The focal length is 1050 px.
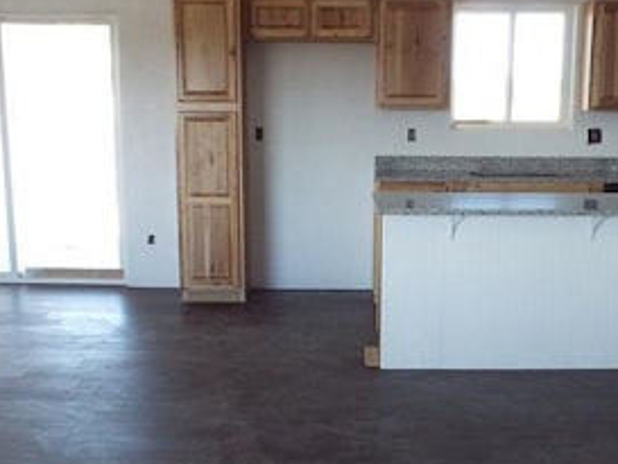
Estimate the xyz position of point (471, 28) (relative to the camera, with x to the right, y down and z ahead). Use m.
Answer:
(1.25, -1.54, 8.17)

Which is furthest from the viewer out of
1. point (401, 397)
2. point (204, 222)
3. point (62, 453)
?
point (204, 222)

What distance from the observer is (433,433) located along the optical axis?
16.0ft

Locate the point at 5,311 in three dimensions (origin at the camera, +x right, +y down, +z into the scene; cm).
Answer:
(-217, 58, 759)

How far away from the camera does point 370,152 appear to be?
27.0 feet

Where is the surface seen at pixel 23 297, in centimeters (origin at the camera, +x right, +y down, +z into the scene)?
(-216, 51, 807)

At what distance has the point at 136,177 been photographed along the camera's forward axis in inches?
327

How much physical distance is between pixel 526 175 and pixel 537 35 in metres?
1.08

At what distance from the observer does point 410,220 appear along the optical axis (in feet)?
19.3

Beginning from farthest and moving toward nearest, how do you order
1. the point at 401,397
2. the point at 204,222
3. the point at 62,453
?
the point at 204,222, the point at 401,397, the point at 62,453

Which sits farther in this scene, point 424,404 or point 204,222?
point 204,222

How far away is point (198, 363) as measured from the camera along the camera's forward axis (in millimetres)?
6194

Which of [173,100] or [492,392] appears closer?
[492,392]

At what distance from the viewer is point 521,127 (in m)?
8.16

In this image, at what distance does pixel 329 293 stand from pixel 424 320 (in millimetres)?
2334

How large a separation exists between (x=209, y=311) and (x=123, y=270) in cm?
120

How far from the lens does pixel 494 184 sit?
25.2ft

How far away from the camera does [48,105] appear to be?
8.59 m

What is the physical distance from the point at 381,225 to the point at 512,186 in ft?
6.51

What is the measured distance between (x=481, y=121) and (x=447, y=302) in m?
2.68

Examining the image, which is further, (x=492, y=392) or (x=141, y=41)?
(x=141, y=41)

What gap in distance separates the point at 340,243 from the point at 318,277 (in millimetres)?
329

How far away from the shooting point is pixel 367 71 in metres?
8.17
